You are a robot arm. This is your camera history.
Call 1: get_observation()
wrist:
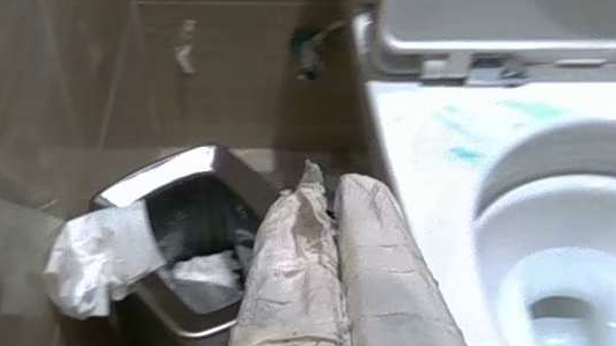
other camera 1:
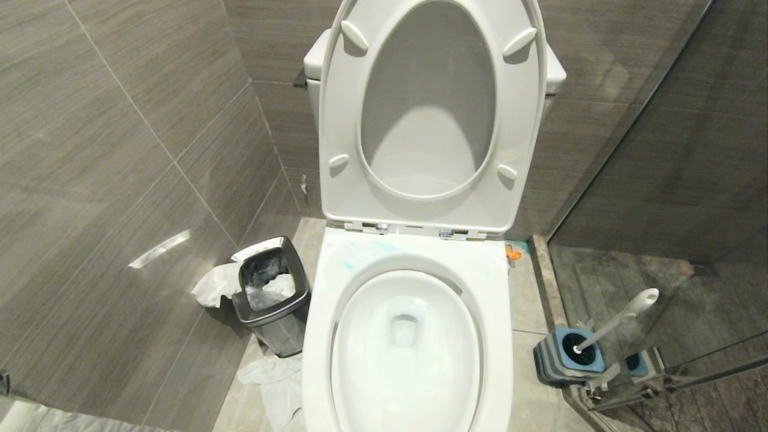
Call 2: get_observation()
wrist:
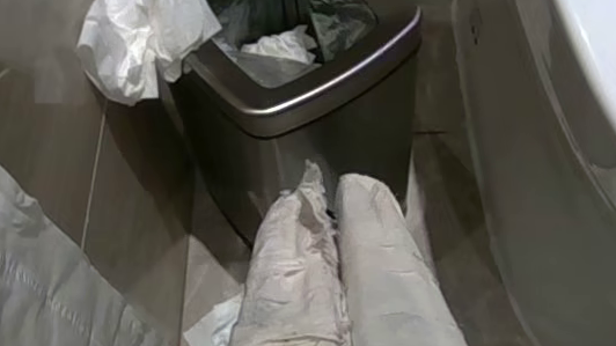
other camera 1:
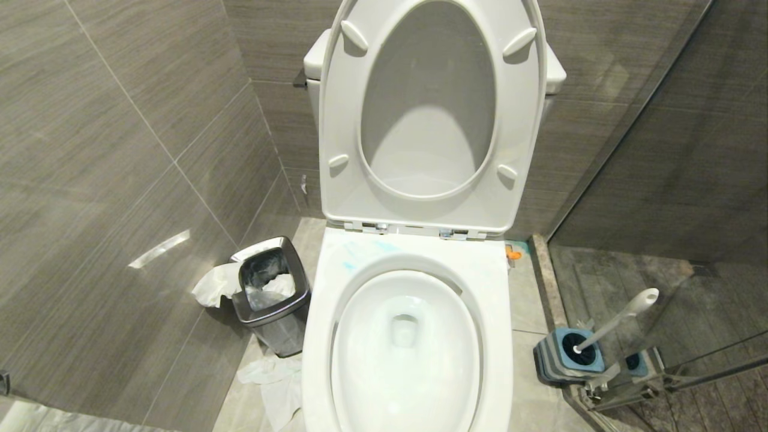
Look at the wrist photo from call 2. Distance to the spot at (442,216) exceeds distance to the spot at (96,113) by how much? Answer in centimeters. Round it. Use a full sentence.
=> The camera's distance to the spot at (442,216) is greater than its distance to the spot at (96,113) by 25 cm.
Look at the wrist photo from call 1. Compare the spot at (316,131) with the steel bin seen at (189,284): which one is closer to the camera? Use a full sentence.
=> Of the spot at (316,131) and the steel bin seen at (189,284), the lower depth value goes to the steel bin seen at (189,284).
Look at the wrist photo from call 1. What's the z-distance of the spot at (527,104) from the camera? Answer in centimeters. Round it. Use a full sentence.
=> The spot at (527,104) has a depth from the camera of 70 cm.
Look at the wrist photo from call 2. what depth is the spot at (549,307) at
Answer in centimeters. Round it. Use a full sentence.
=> The spot at (549,307) is at a depth of 72 cm.
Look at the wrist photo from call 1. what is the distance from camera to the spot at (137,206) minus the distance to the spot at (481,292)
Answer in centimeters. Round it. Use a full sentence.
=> The depth offset of the spot at (137,206) relative to the spot at (481,292) is 17 cm.
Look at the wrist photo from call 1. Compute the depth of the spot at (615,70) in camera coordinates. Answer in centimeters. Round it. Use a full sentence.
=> The z-distance from the camera to the spot at (615,70) is 72 cm.
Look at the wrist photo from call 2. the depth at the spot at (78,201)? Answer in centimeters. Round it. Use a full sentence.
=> From the lens, the spot at (78,201) is about 54 cm away.
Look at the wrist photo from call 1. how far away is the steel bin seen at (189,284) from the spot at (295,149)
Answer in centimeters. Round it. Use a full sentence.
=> The distance from the spot at (295,149) to the steel bin seen at (189,284) is 56 cm.
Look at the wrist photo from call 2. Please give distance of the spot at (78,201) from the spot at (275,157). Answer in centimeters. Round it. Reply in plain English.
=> Straight-line distance, the spot at (78,201) to the spot at (275,157): 16 cm.
